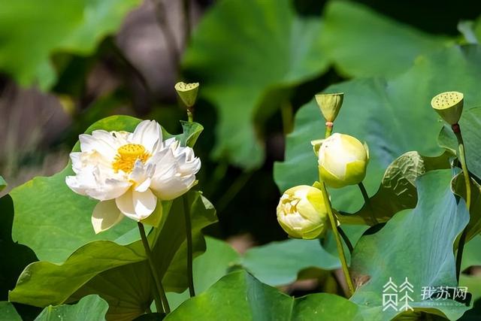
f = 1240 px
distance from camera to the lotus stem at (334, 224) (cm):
177
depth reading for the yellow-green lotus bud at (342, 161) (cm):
175
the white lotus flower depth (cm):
175
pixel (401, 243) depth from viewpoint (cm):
180
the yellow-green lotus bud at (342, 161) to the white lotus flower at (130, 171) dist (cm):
30
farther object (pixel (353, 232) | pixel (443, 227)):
pixel (353, 232)
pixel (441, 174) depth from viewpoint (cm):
183
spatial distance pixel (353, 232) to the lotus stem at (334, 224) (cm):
36
